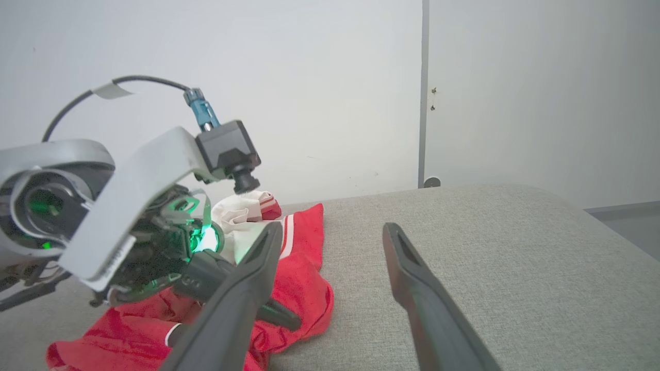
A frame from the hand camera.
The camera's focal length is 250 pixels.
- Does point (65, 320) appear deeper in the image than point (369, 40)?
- no
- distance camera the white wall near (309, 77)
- 53.8 cm
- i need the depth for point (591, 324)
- 19.2 cm
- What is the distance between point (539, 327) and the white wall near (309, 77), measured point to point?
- 54.5 cm
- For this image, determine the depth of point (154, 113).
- 55.4 cm
